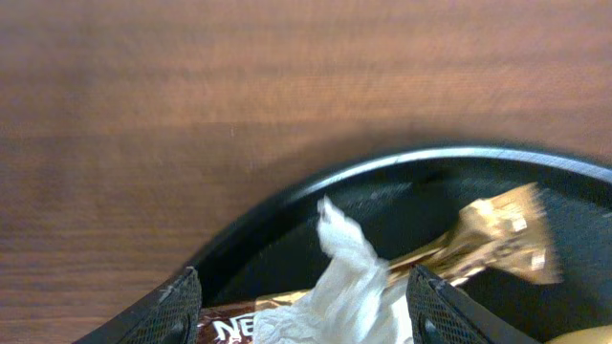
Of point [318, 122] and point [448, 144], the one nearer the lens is point [448, 144].
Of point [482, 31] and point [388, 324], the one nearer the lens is point [388, 324].
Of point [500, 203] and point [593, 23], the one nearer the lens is point [500, 203].
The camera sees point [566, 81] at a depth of 20.5 centimeters.
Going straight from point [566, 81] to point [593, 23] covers 6.1 centimeters.
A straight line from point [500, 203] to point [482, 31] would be 13.8 centimeters long.
